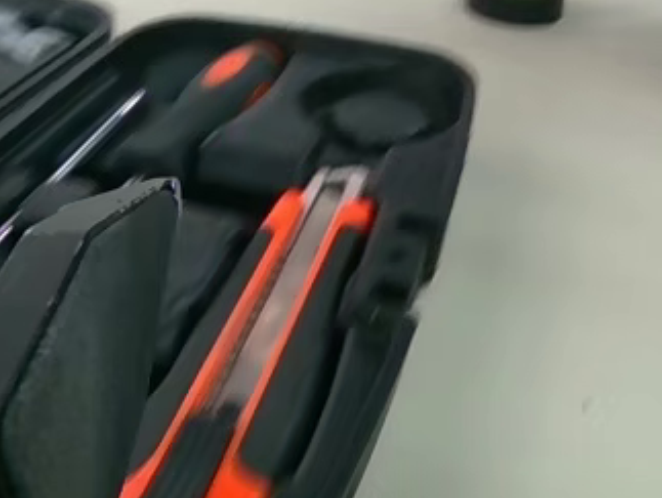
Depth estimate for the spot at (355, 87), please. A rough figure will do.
30 cm
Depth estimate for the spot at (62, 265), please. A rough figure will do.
8 cm
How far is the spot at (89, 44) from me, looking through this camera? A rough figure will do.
30 cm
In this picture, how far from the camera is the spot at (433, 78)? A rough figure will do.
29 cm
